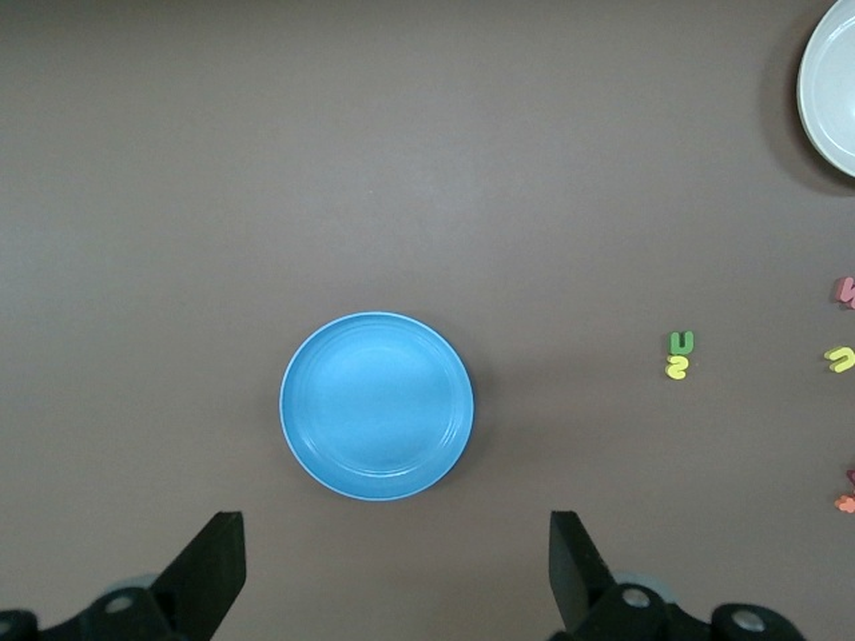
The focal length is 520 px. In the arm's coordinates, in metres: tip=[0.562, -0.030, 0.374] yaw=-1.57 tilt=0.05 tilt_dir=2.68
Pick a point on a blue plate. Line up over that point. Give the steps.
Blue plate: at (376, 407)
Spot straight below the gripper: (429, 339)
Offset right in the picture ≈ -0.059 m
Offset up in the picture ≈ -0.074 m
Picture right, in the arm's axes = (cos(yaw), sin(yaw)) = (cos(-1.57), sin(-1.57)) = (0.001, -1.000)
Picture up, in the arm's axes = (-sin(yaw), cos(yaw)) = (1.000, 0.001)
Move = offset right × picture right + offset up × picture up = -0.059 × (0.001, -1.000) + (-0.074) × (1.000, 0.001) = (-0.074, 0.059) m
Target = tip + move = (0.562, -0.030) + (-0.074, 0.059) = (0.488, 0.029) m
Distance to move = √((-0.074)² + 0.059²) = 0.095 m
Lined up already (within 0.02 m)? 0.095 ≥ 0.02, so no
